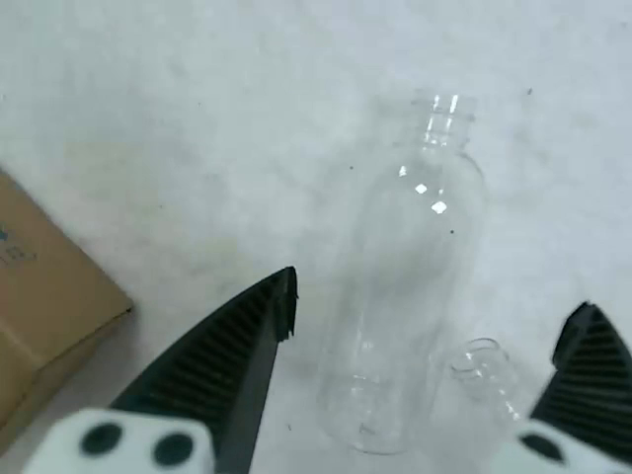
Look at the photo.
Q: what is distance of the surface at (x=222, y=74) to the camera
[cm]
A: 16.7 cm
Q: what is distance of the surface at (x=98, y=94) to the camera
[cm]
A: 17.5 cm
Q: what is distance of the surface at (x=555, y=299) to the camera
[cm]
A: 16.2 cm
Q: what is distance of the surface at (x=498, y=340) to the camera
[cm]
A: 16.8 cm
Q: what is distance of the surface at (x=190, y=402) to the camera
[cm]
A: 8.5 cm
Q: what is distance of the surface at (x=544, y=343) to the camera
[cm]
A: 16.6 cm
